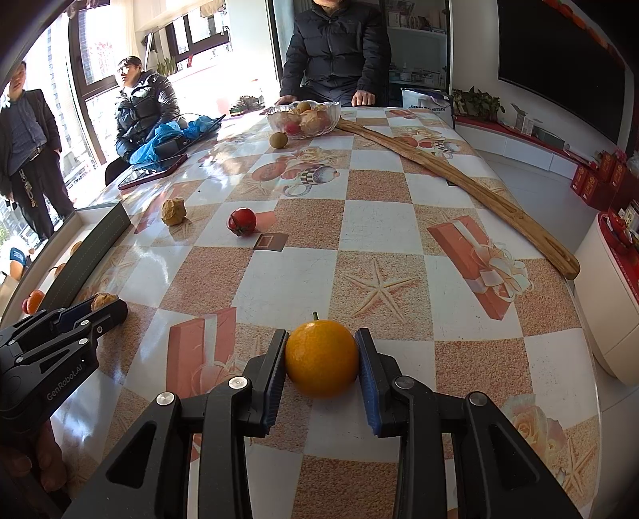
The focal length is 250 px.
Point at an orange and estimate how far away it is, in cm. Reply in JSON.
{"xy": [321, 358], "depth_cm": 9.3}
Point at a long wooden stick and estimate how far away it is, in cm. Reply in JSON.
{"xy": [459, 175], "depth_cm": 21.8}
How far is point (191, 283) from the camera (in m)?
0.17
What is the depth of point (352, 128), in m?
0.35
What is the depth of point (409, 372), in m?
0.11
